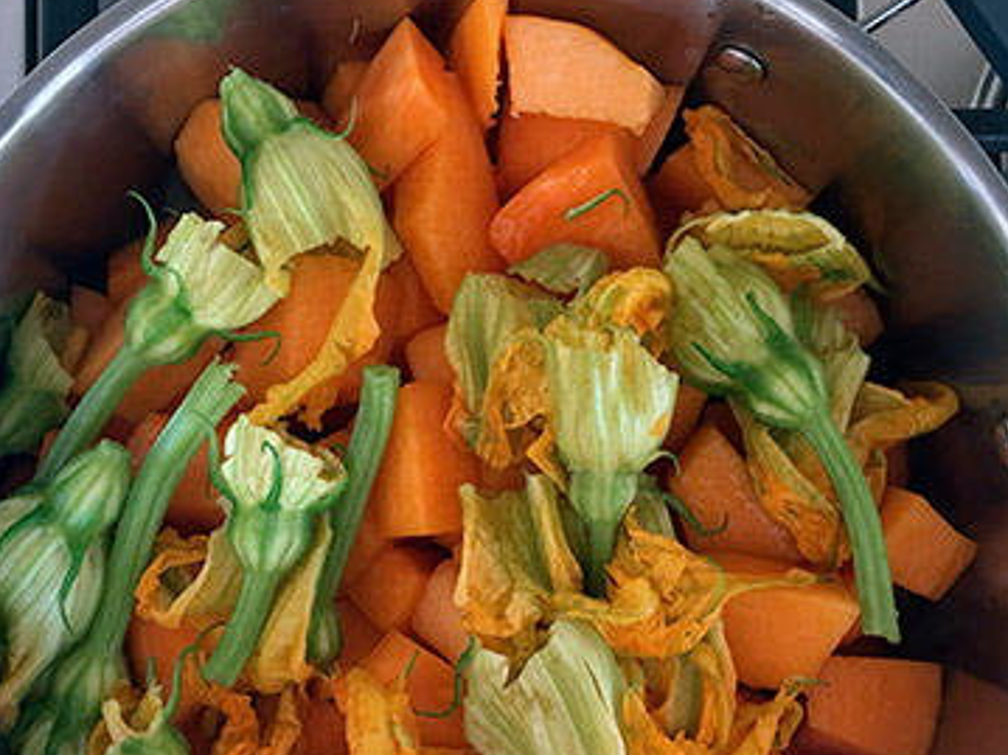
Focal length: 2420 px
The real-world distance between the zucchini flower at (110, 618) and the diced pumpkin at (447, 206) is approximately 4.7 in.
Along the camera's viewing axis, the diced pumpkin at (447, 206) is 21.6 in out.
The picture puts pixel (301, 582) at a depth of 20.9 in.
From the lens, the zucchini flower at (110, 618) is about 21.2 in away.
